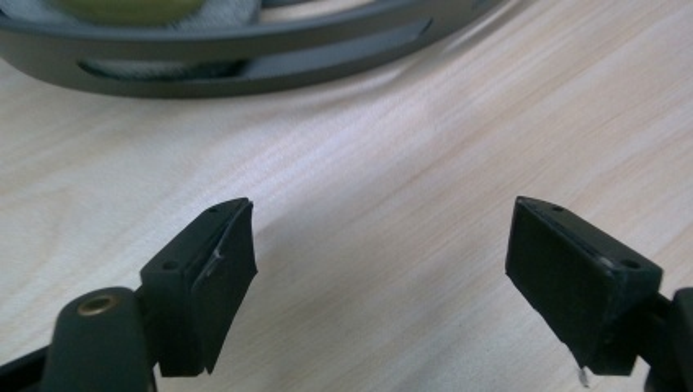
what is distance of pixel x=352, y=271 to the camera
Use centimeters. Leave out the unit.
13.2
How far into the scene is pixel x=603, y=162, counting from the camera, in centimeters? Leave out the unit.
15.4
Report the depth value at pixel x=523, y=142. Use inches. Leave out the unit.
5.9
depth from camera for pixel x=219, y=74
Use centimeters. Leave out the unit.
12.0
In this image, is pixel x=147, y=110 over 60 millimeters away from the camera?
Yep
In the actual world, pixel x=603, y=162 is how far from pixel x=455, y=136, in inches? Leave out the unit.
2.7
